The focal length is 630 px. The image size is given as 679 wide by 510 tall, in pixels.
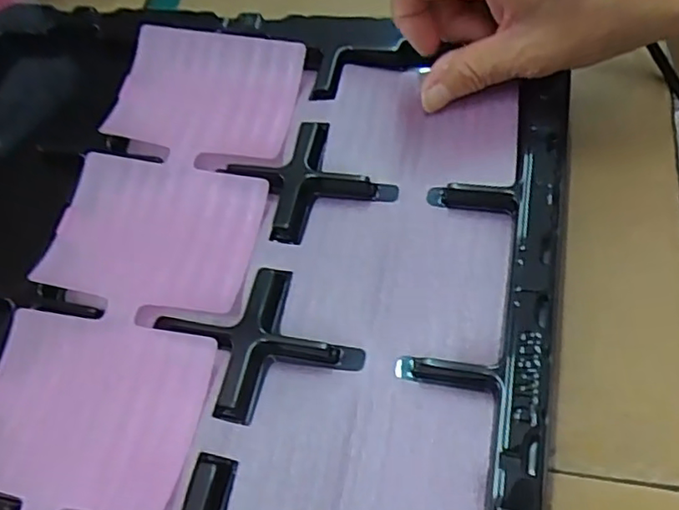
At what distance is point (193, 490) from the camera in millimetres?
230

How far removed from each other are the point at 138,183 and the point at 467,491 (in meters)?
0.20

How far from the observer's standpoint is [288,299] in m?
0.27

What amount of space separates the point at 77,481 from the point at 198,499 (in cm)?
4.5

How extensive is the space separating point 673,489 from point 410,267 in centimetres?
13.4

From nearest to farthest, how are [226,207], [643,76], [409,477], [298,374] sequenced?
[409,477], [298,374], [226,207], [643,76]

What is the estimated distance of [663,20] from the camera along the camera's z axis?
0.26 meters

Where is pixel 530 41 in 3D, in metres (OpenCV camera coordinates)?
(0.084, -0.094, 0.275)

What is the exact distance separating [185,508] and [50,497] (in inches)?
1.92

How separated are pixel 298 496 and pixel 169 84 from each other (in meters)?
0.21

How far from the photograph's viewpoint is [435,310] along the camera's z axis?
0.849 feet

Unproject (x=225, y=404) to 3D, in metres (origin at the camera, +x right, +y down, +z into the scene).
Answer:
(-0.045, 0.058, 0.246)

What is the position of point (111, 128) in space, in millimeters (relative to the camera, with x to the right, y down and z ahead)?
(-112, -62, 307)

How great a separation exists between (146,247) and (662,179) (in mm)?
253

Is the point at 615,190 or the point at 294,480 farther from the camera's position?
the point at 615,190

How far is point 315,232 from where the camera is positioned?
0.29 metres

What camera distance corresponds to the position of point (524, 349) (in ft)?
0.77

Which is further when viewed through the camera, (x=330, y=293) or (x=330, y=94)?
(x=330, y=94)

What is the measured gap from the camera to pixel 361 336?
0.26m

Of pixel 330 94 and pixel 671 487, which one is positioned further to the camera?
pixel 330 94

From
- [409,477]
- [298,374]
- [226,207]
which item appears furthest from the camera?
[226,207]

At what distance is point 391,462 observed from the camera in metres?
0.23

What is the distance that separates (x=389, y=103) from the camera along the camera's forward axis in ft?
1.05
